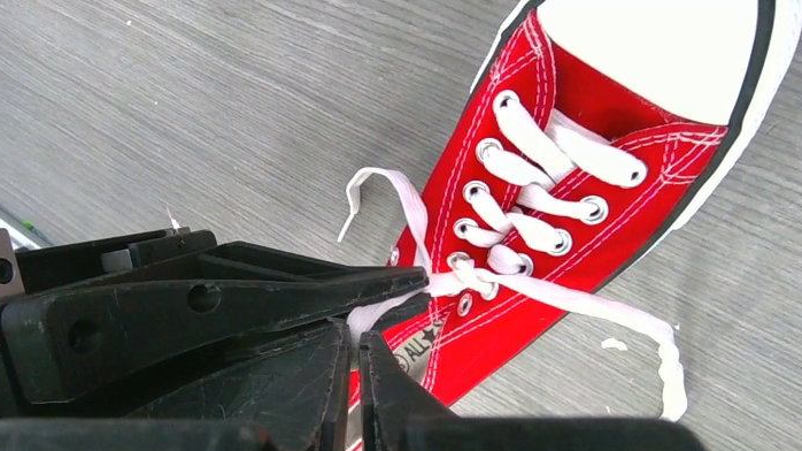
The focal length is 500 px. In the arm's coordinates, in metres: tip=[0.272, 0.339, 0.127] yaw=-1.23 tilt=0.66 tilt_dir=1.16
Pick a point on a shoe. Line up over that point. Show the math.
Shoe: at (626, 85)
Where the gripper would land: (379, 310)
Error right in the picture ≈ 0.055 m
Error up in the picture ≈ 0.069 m
Picture right, in the arm's axes = (cos(yaw), sin(yaw)) = (cos(-1.23), sin(-1.23)) = (0.334, -0.942)
Picture up, in the arm's axes = (-sin(yaw), cos(yaw)) = (0.942, 0.334)
Move = error right × picture right + error up × picture up = 0.055 × (0.334, -0.942) + 0.069 × (0.942, 0.334) = (0.083, -0.029) m
Goal = tip + move = (0.272, 0.339) + (0.083, -0.029) = (0.355, 0.310) m
Distance to move = √(0.083² + (-0.029)²) = 0.088 m
Lined up to begin with (within 0.02 m)? 0.088 ≥ 0.02, so no
